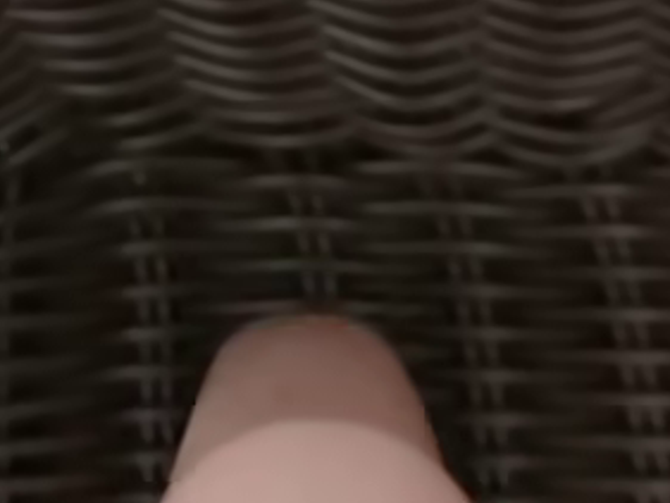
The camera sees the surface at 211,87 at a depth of 192 mm.
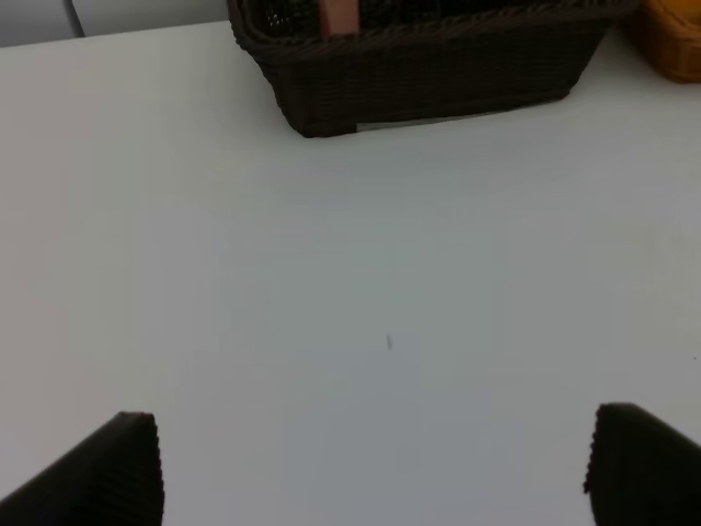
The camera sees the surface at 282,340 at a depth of 415 mm.
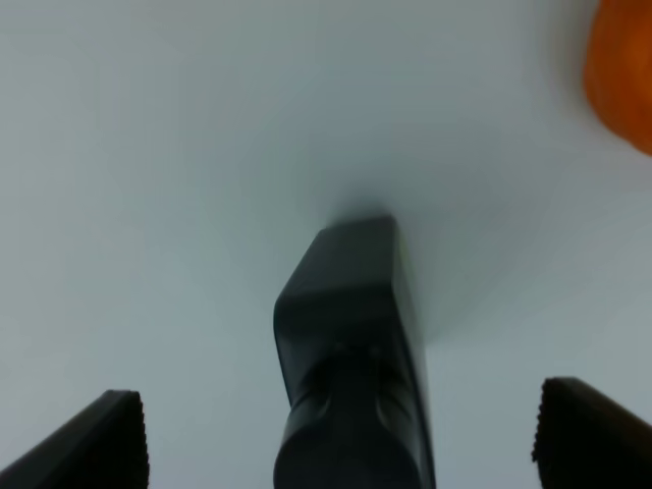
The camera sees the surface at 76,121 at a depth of 272 mm.
